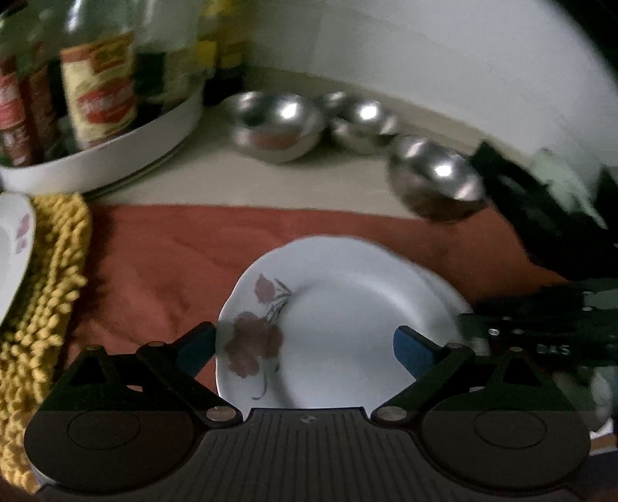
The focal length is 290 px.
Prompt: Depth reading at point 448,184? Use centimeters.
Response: 29.6 cm

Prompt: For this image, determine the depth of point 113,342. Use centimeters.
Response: 15.6 cm

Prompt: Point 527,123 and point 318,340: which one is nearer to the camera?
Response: Point 318,340

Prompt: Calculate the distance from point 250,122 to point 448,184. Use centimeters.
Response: 23.5 cm

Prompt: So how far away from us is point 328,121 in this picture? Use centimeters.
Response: 30.1 cm

